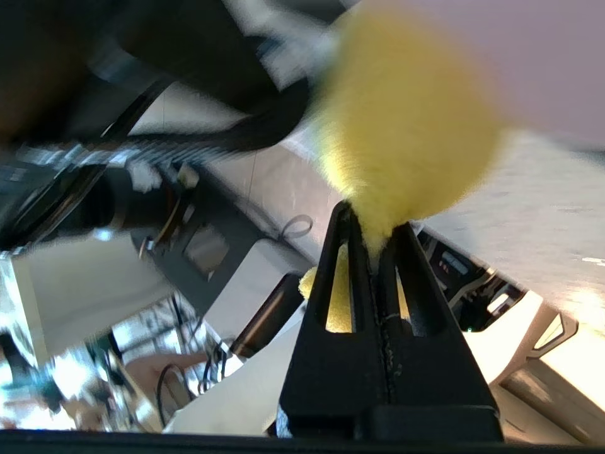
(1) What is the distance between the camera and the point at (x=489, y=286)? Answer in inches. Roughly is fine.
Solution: approximately 42 inches
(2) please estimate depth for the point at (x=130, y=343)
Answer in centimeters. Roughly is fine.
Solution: approximately 219 centimeters
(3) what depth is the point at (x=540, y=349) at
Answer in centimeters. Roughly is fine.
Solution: approximately 96 centimeters
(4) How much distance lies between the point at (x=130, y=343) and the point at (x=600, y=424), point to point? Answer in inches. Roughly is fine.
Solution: approximately 81 inches
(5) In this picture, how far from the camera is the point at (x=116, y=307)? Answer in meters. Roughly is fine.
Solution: approximately 1.74 meters
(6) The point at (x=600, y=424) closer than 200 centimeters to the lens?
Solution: yep
